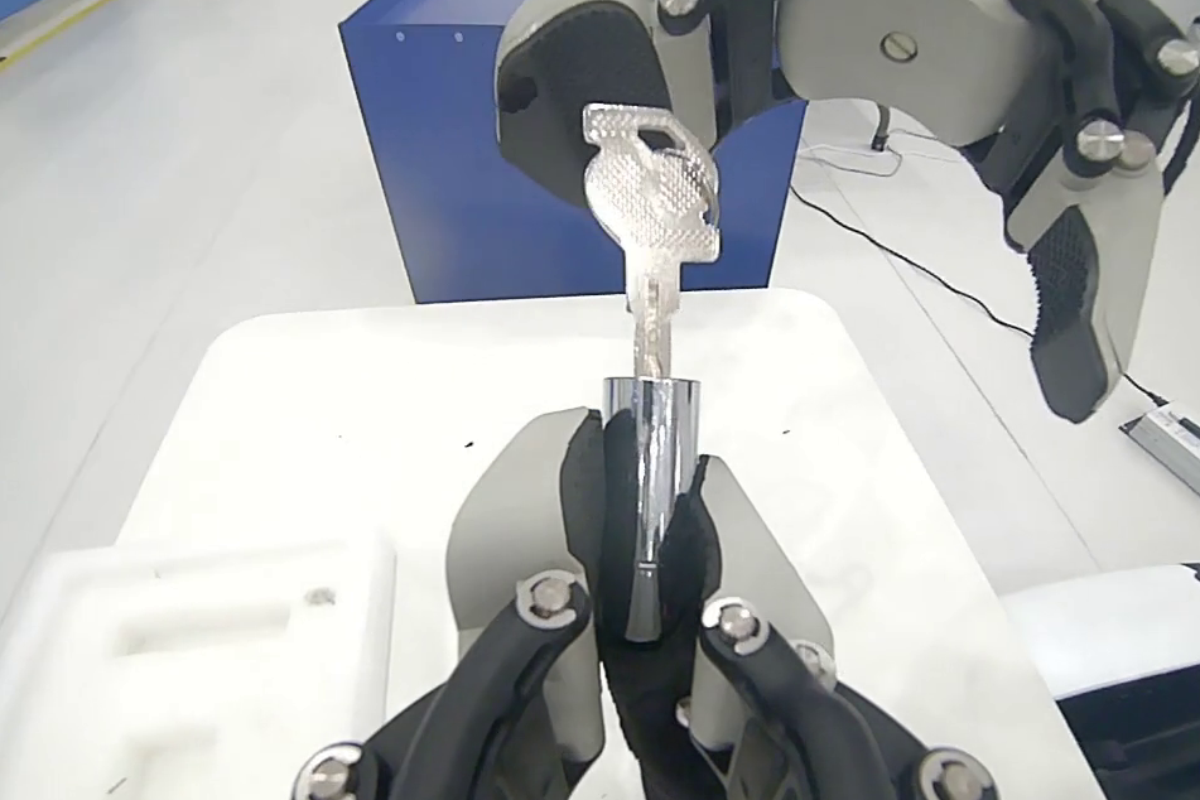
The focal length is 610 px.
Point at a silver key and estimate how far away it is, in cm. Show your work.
Pixel: (652, 203)
Opposite edges: (650, 109), (656, 376)
Size in pixels = √((656 - 650)² + (376 - 109)²) = 267 px
Actual size ≈ 5.1 cm
Distance from the camera = focal length × actual size / size in pixels = 610 × 5.1 / 267 = 11.7 cm
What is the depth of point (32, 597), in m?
0.33
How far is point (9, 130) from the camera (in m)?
2.23
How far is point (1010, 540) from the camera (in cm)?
117.3
